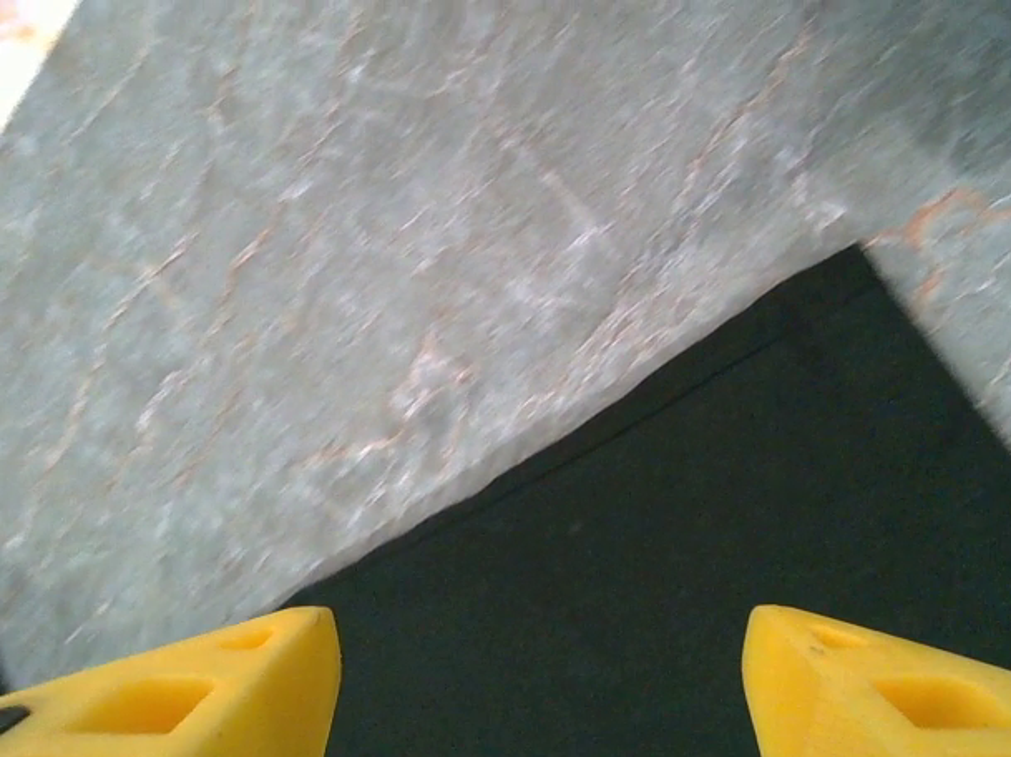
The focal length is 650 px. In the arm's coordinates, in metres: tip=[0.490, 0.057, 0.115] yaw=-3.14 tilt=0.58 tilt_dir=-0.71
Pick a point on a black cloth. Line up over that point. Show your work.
Black cloth: pixel (664, 548)
Going straight down, the gripper lands at: (690, 497)
Gap right in the image: about -0.006 m
Gap up in the image: about -0.015 m
Image right, in the arm's axes = (cos(yaw), sin(yaw)) = (cos(-3.14), sin(-3.14)) = (-1.000, -0.002)
Image up, in the arm's axes = (-sin(yaw), cos(yaw)) = (0.002, -1.000)
Move = gap right * image right + gap up * image up = -0.006 * (-1.000, -0.002) + (-0.015) * (0.002, -1.000) = (0.006, 0.015) m
Goal = tip + move = (0.490, 0.057) + (0.006, 0.015) = (0.496, 0.072) m
Distance to move = sqrt(0.006^2 + 0.015^2) = 0.016 m
Lined up before the move (within 0.02 m)? 0.016 < 0.02, so yes
